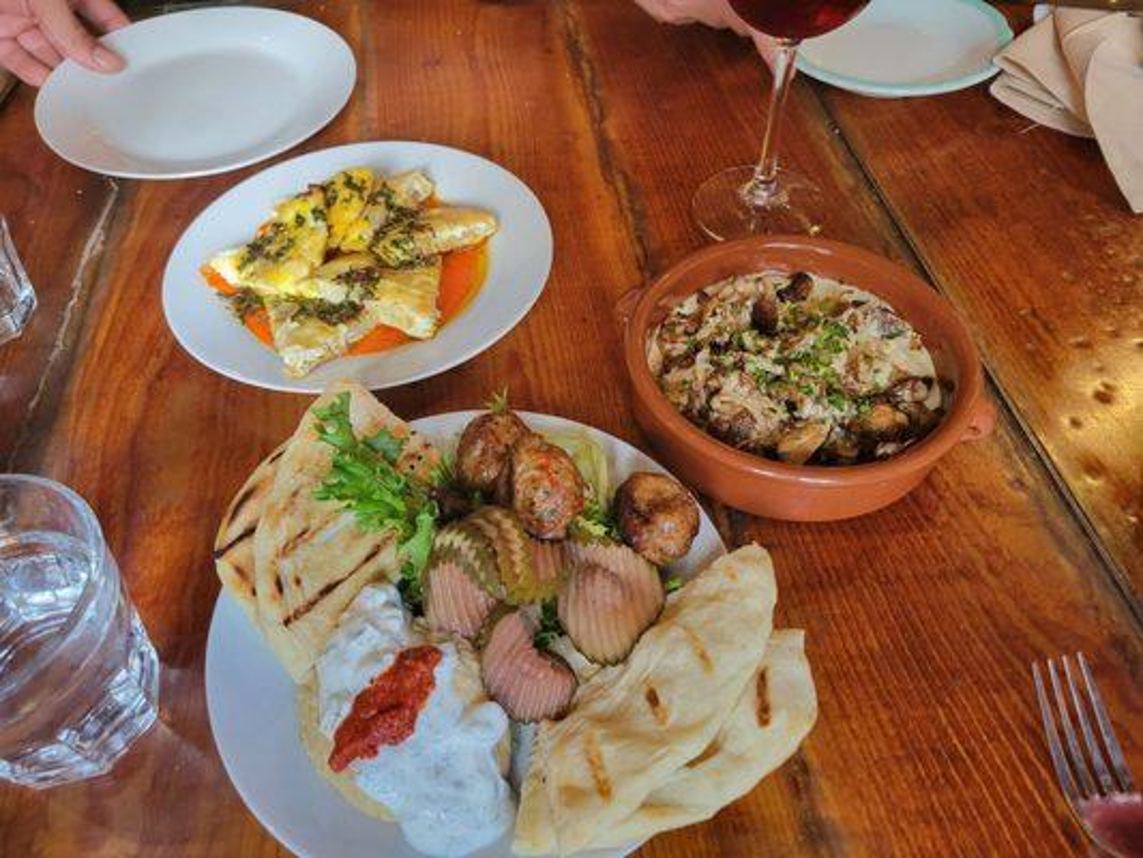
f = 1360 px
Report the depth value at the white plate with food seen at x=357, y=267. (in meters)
approximately 0.774 m
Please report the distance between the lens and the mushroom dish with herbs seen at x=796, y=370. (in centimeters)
approximately 65.9 cm
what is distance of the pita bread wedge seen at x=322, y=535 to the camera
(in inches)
approximately 23.6 in
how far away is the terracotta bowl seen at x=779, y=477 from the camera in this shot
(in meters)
approximately 0.610 m
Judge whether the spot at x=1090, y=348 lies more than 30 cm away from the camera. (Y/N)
Y
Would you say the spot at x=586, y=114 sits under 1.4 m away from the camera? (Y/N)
Y
